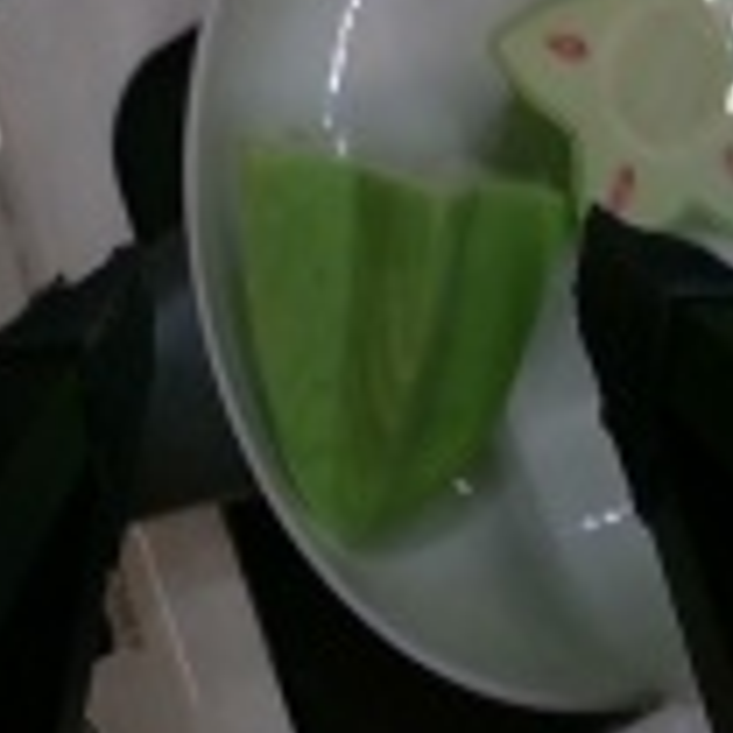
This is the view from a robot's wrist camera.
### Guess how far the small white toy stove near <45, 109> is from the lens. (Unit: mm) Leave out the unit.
194

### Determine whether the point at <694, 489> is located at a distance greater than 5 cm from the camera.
yes

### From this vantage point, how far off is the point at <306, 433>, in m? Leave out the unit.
0.169

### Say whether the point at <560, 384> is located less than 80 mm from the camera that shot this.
no

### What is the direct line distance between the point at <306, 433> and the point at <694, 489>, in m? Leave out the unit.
0.063

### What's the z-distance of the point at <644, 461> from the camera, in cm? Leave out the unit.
13.3

